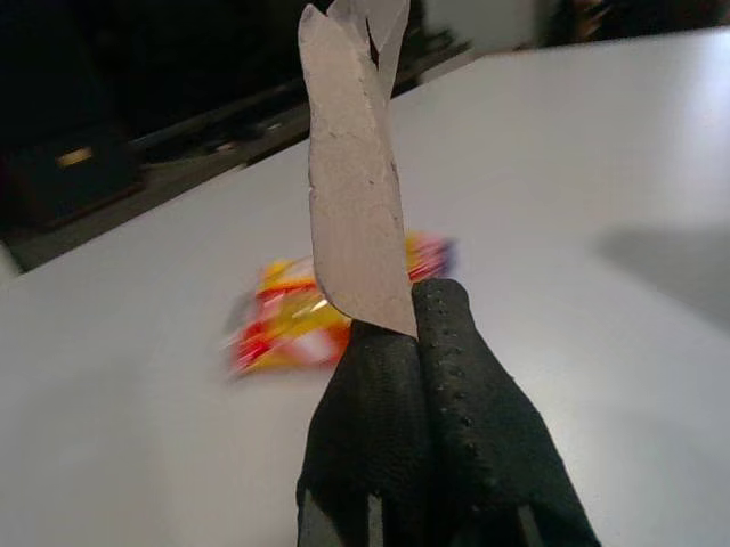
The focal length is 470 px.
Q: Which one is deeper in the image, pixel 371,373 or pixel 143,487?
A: Pixel 143,487.
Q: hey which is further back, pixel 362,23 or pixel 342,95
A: Pixel 362,23.
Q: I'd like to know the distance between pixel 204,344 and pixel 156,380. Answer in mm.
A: Approximately 31 millimeters.
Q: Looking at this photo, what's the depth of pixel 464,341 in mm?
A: Approximately 72 millimeters.
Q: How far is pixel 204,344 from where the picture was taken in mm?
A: Approximately 264 millimeters.
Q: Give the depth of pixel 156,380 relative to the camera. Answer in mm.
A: Approximately 246 millimeters.
